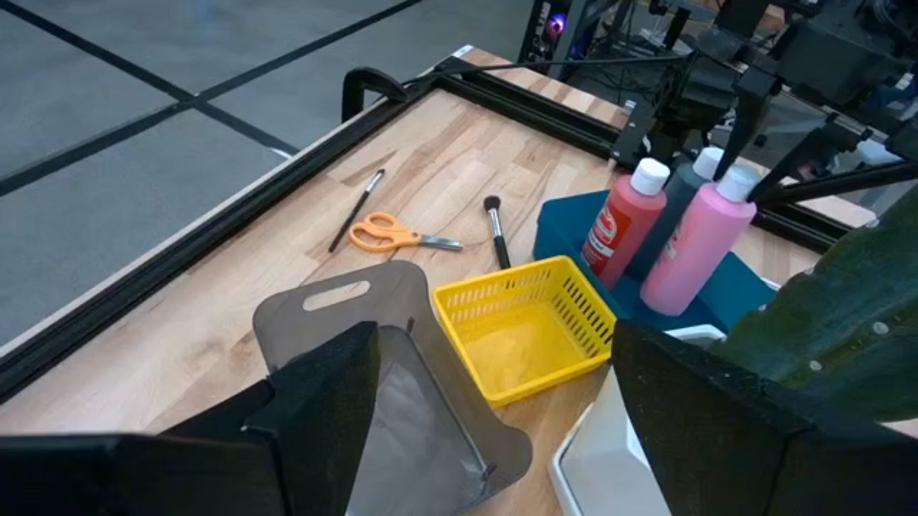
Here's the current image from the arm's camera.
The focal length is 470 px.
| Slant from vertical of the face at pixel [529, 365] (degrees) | 87 |
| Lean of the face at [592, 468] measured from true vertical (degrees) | 7 |
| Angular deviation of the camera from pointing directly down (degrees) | 44 |
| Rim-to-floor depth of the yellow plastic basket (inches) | 2.2 |
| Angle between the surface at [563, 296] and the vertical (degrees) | 11 |
